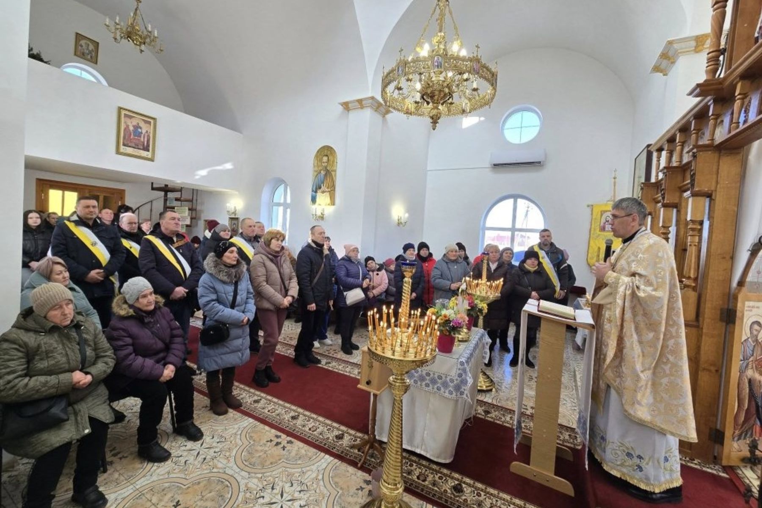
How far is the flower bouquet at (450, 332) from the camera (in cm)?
268.0
